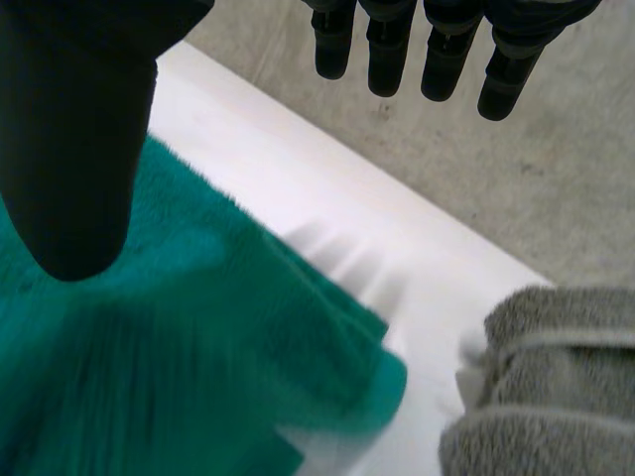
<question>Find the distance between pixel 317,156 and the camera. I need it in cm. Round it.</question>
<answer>roughly 40 cm</answer>
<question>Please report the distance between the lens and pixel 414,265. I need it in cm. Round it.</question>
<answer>roughly 32 cm</answer>
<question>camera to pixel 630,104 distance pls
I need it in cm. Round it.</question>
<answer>roughly 37 cm</answer>
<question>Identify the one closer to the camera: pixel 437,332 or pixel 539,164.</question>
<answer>pixel 437,332</answer>
